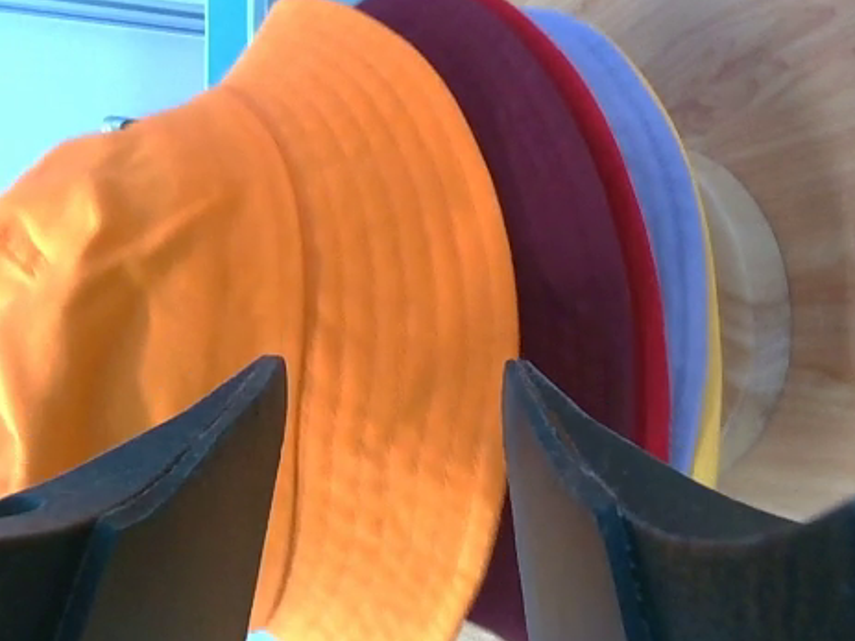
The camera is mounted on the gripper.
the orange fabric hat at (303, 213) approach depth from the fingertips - 52 mm
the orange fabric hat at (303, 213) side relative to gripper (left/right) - left
